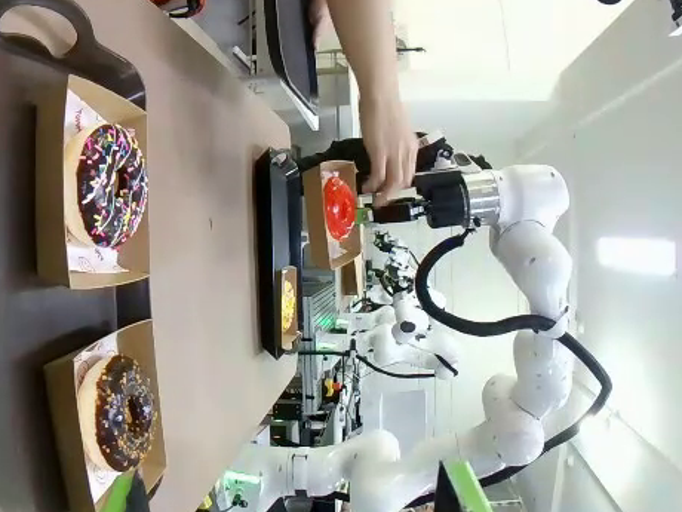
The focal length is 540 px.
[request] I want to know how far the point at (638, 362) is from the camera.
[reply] Around 284 centimetres
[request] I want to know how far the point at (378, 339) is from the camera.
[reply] Around 266 centimetres
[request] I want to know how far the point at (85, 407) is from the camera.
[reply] Around 34 centimetres
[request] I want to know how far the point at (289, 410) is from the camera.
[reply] Around 264 centimetres
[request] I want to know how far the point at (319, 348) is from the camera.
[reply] Around 272 centimetres
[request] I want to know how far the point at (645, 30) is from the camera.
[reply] Around 246 centimetres
